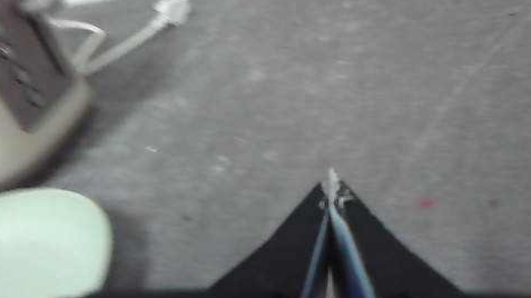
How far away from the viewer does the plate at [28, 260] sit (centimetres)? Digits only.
32.0
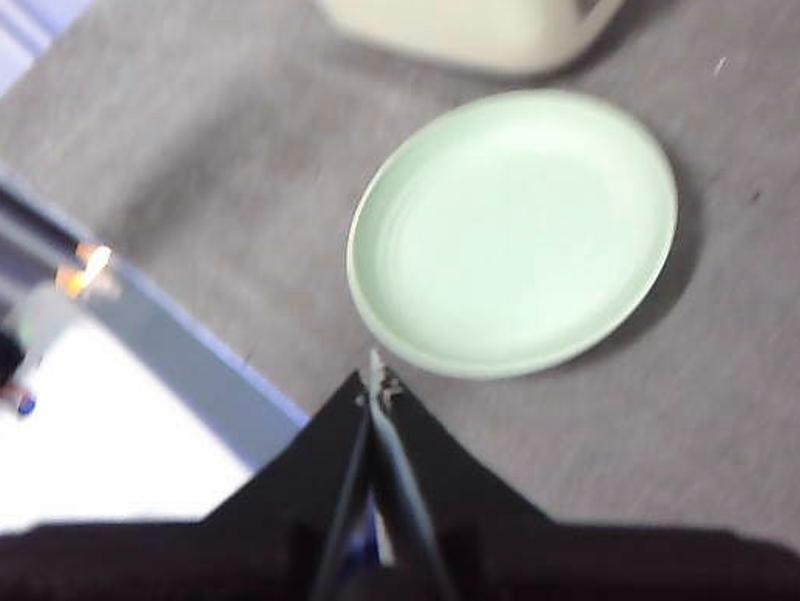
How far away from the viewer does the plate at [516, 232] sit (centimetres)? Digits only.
43.3
